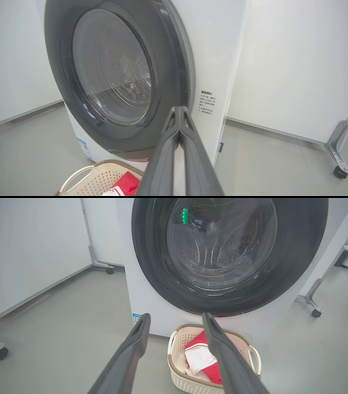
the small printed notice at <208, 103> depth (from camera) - 11.0 in.
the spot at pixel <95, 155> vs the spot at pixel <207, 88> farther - The spot at pixel <95, 155>.
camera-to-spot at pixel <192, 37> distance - 9.6 in.
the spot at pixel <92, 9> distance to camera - 10.8 in.
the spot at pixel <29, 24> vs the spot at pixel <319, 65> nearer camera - The spot at pixel <319, 65>.
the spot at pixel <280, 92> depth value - 29.8 in.
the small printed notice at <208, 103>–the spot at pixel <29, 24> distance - 47.4 in.
